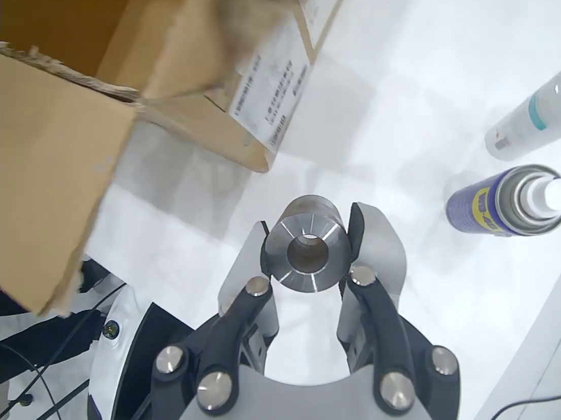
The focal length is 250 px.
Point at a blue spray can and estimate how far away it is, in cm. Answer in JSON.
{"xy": [502, 203], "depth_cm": 14.1}
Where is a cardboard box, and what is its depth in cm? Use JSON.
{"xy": [61, 147], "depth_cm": 12.1}
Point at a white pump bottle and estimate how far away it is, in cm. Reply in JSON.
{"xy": [553, 107], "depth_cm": 13.9}
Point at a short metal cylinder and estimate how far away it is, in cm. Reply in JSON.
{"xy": [307, 226], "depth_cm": 10.5}
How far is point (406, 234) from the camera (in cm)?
24.0
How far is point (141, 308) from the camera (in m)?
0.633
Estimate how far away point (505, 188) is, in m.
0.139
